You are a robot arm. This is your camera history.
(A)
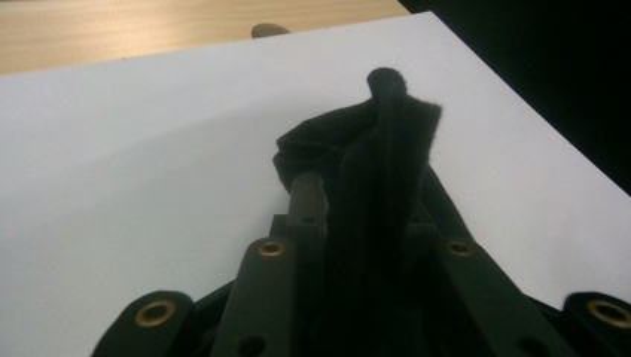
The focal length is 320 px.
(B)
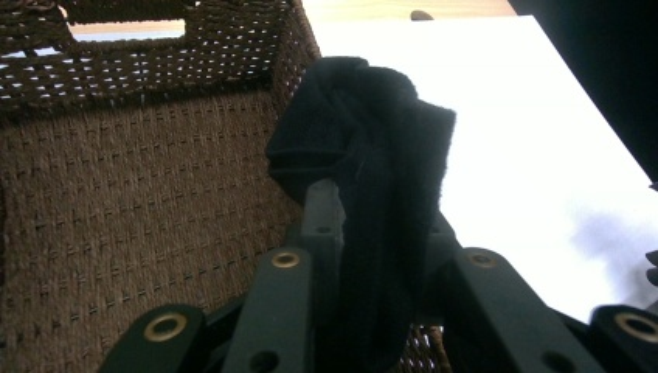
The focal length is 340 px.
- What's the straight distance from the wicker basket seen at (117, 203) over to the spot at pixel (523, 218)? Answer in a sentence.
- The Euclidean distance from the wicker basket seen at (117, 203) to the spot at pixel (523, 218) measures 18.3 in.
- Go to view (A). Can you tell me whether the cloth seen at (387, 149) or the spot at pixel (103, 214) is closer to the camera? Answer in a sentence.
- Of the spot at pixel (103, 214) and the cloth seen at (387, 149), the one nearer the lens is the cloth seen at (387, 149).
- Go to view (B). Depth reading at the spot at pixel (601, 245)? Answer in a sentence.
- The camera is separated from the spot at pixel (601, 245) by 18.3 in.
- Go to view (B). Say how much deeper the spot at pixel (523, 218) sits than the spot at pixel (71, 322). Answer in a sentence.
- Behind the spot at pixel (71, 322), at a greater camera distance, sits the spot at pixel (523, 218), by 7.7 in.
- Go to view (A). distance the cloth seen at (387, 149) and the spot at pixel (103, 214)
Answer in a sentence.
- The cloth seen at (387, 149) and the spot at pixel (103, 214) sit about 6.7 in from each other.
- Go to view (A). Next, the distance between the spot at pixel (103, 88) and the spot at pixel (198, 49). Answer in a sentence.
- The spot at pixel (103, 88) and the spot at pixel (198, 49) sit about 3.2 in from each other.
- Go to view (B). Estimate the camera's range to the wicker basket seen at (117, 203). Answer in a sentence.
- Looking through the camera, the wicker basket seen at (117, 203) is about 11.2 in away.
